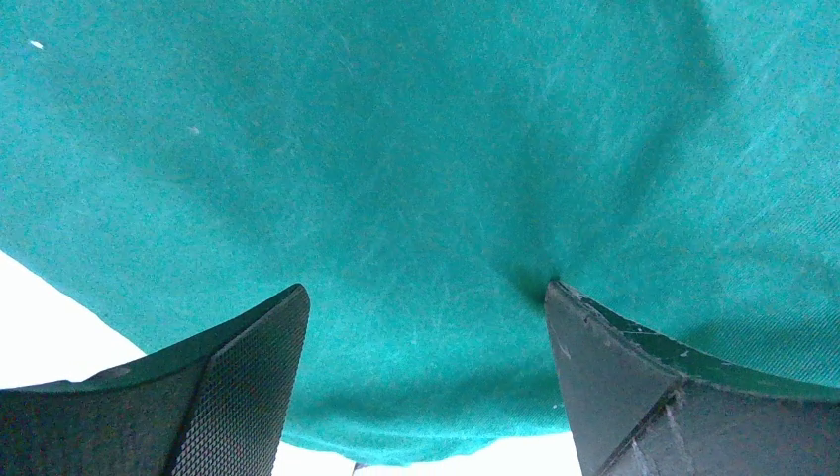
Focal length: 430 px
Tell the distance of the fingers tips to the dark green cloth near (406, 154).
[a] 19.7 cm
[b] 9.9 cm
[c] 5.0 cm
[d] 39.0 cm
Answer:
[c]
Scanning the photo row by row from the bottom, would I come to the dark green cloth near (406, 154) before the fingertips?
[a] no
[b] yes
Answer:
[a]
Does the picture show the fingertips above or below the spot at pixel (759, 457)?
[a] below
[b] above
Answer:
[b]
